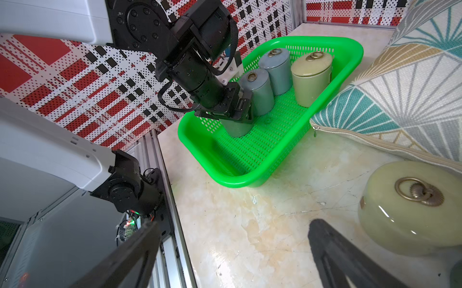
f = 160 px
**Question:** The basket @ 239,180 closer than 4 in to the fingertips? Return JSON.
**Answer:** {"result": false}

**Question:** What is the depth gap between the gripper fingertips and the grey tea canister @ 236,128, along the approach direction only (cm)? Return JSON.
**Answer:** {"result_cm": 30.6}

